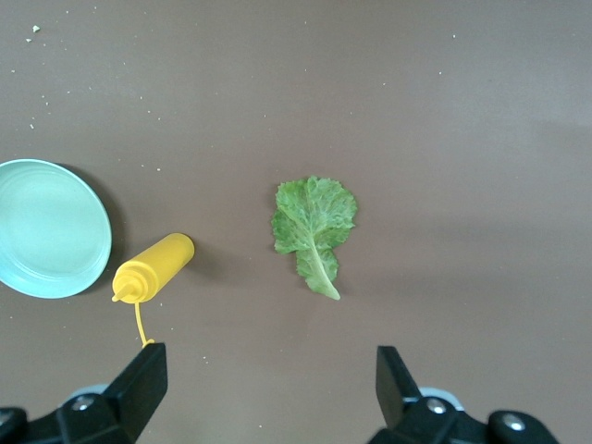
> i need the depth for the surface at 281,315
I'd say 540 millimetres.
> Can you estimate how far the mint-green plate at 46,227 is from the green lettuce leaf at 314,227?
Approximately 387 millimetres.
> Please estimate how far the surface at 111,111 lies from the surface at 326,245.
I get 344 millimetres.
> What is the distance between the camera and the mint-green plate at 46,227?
513 millimetres, roughly.
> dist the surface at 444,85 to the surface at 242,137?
Somewhere around 273 millimetres.
